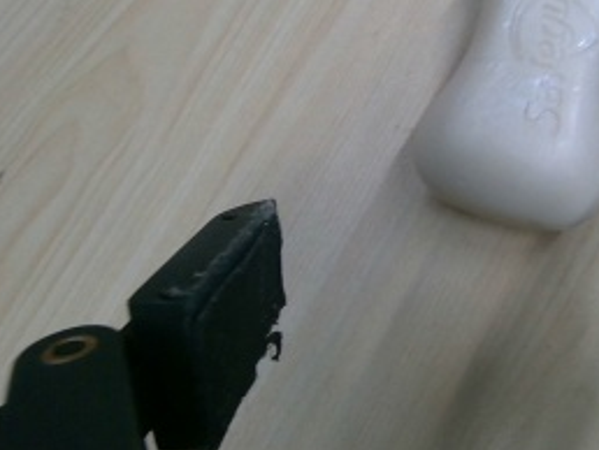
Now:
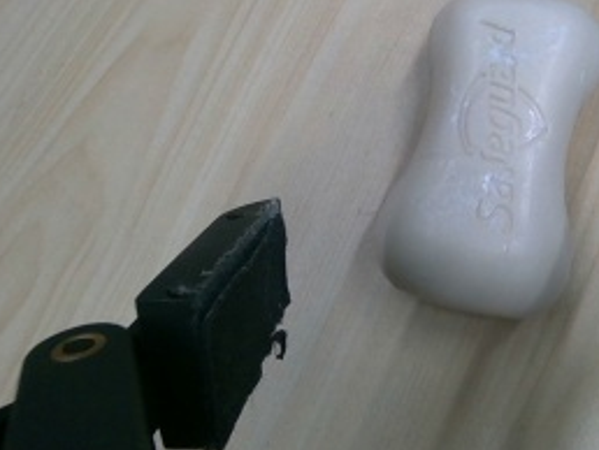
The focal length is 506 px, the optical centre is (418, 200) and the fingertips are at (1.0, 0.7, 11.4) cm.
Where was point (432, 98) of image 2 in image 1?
[482, 13]
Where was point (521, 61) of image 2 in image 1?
out of view
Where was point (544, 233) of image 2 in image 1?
[591, 139]
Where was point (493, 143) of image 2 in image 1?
[544, 50]
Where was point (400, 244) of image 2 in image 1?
[443, 141]
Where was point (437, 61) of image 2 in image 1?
out of view
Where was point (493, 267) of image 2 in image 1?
[537, 169]
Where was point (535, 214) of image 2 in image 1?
[582, 120]
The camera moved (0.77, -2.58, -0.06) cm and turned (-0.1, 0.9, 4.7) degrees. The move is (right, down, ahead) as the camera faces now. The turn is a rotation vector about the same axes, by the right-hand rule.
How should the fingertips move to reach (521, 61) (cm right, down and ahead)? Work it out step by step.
Same point in image 1: out of view, so can't triangulate
Depth by eye: about 13.1 cm
Right of the camera = (x - centre x) * depth / focal length = (521 - 418) * 13.1 / 506 = 2.7 cm
Down from the camera = (y - centre y) * depth / focal length = (61 - 200) * 13.1 / 506 = -3.6 cm
From the fingertips = (right, down, depth) - fingertips = (2.7, -3.6, 13.1) - (1.0, 0.7, 11.4) = (1.7, -4.3, 1.7) cm
If I closed now, would that point be between the fingertips? no
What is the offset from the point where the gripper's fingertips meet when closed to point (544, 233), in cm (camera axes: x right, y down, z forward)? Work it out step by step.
Same point in image 1: (591, 139)
Lens distortion: small
Without the rotation = (591, 139) rotated by (0.1, -0.9, -4.7) degrees = (577, 125)
Parallax in y = 125 - 233 = -108 px
Pixels from centre = 125 - 200 = -75 px
Depth = (focal length * move down - pixels from centre * move ahead) / parallax = (506 * (-2.58) - (-75) * (-0.06)) / (-108) = (-1305.48 - 4.5) / (-108) = -1309.98 / (-108) = 12.1 cm
Right of the camera = (x - centre x) * depth / focal length = (544 - 418) * 12.1 / 506 = 3.0 cm
Down from the camera = (y - centre y) * depth / focal length = (233 - 200) * 12.1 / 506 = 0.8 cm
From the fingertips = (right, down, depth) - fingertips = (3.0, 0.8, 12.1) - (1.0, 0.7, 11.4) = (2.0, 0.1, 0.7) cm
If I closed now, would that point be between the fingertips? maybe
